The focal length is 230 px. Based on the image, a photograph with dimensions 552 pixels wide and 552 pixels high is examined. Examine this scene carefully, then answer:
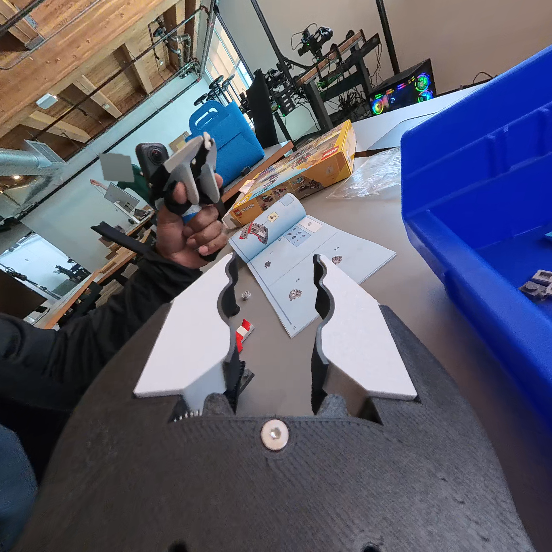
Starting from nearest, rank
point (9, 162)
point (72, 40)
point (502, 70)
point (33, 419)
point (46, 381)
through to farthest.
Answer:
1. point (33, 419)
2. point (46, 381)
3. point (502, 70)
4. point (72, 40)
5. point (9, 162)

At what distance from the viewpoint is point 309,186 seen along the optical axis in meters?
0.433

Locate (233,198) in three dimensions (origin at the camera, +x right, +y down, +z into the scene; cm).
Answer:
(-21.1, -38.7, 115.1)

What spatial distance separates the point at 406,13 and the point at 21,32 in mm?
4403

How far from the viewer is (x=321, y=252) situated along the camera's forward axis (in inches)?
11.25

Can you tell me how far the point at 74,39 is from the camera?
3229mm

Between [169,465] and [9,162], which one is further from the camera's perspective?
[9,162]

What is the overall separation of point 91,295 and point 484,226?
7.645 feet

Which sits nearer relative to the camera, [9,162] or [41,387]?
[41,387]

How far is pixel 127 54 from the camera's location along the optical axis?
4386mm

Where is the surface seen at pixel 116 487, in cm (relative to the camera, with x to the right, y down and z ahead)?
(-2.9, 3.9, 4.3)

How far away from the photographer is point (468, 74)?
81.12 inches

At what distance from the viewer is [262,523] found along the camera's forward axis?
0.129 ft

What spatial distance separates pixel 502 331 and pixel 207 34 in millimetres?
7306

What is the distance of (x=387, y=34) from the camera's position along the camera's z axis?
2070mm

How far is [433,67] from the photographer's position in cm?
223.4

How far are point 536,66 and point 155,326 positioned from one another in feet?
0.704
